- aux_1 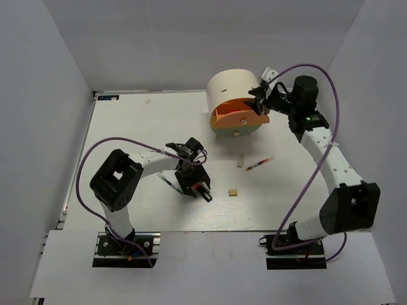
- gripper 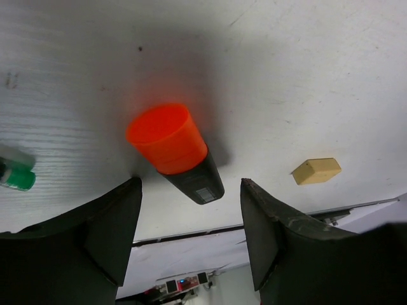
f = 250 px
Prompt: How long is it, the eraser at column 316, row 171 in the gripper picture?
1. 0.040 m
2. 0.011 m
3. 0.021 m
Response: 1

